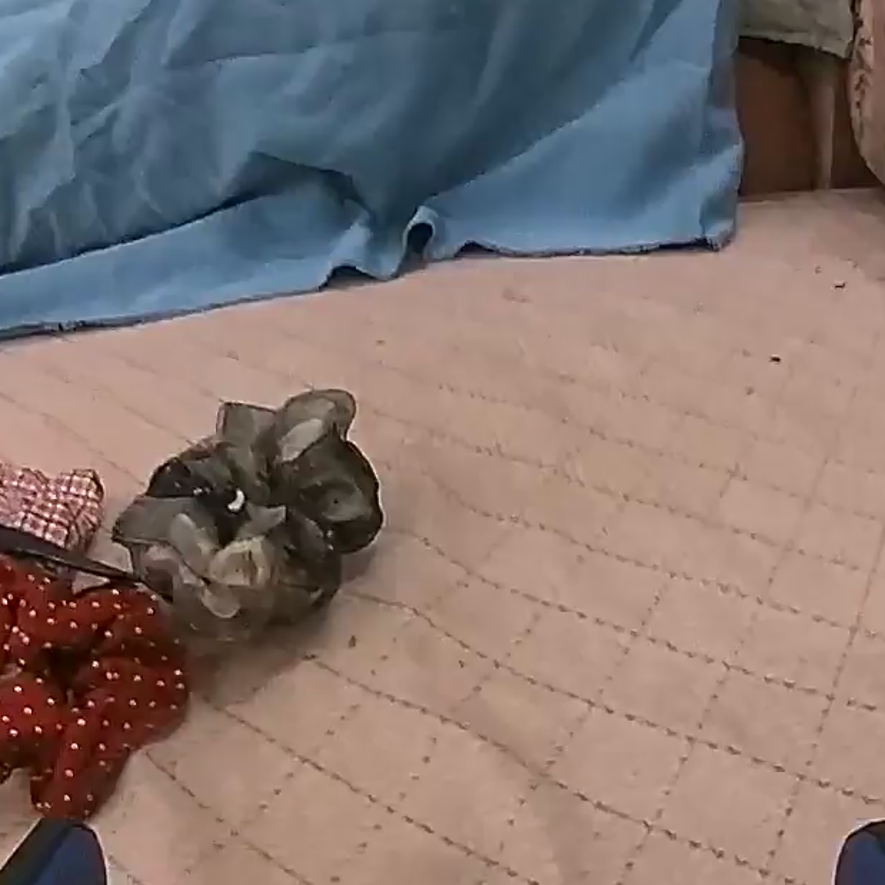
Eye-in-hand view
<question>To drag the grey sheer scrunchie at (x=245, y=528) toward the middle of the image, which side of it do you hold, right or left?</question>
<answer>right</answer>
<question>Which direction, right or left as seen in the image, should the grey sheer scrunchie at (x=245, y=528) be nudged to get it farther from the dark red polka-dot scrunchie at (x=46, y=682)?</question>
<answer>right</answer>
<question>Reading the photo row by row from the bottom, which of the dark red polka-dot scrunchie at (x=46, y=682) or the grey sheer scrunchie at (x=245, y=528) would you reach first?</question>
<answer>the dark red polka-dot scrunchie</answer>
<question>If the photo were rotated 90 degrees clockwise, which would be further left: the dark red polka-dot scrunchie at (x=46, y=682) or the grey sheer scrunchie at (x=245, y=528)?</question>
<answer>the dark red polka-dot scrunchie</answer>
